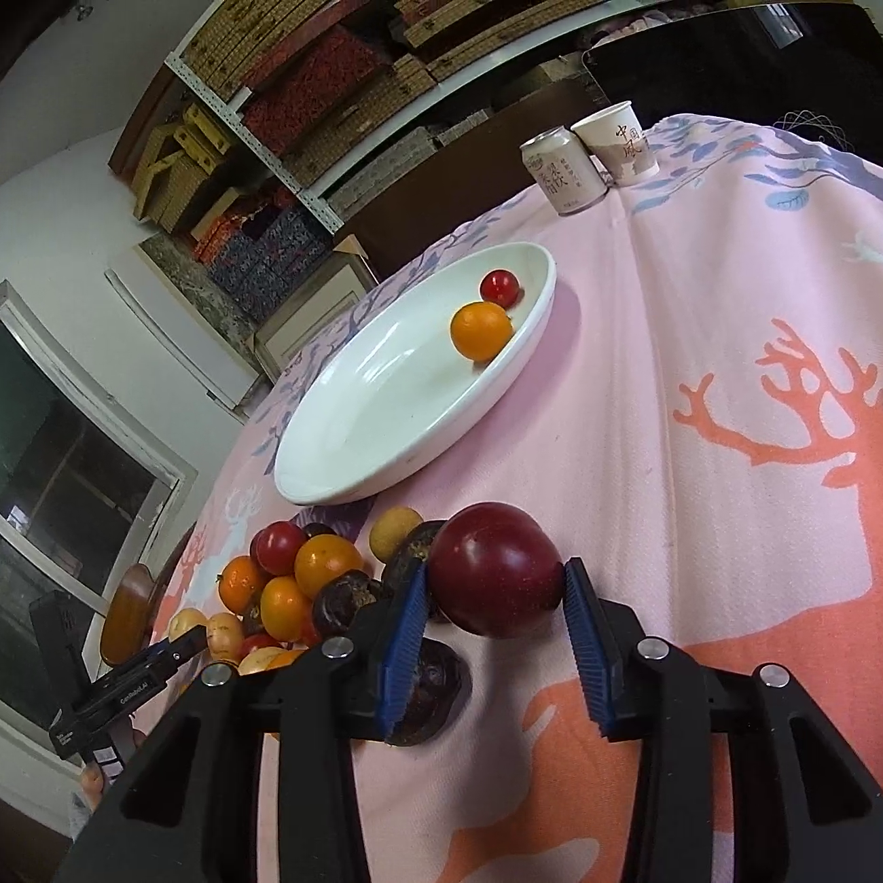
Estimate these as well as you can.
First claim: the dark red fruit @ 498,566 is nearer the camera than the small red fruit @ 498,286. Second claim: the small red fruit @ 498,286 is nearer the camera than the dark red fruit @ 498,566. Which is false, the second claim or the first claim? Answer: the second claim
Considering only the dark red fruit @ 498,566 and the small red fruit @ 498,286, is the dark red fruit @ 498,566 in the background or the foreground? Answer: the foreground
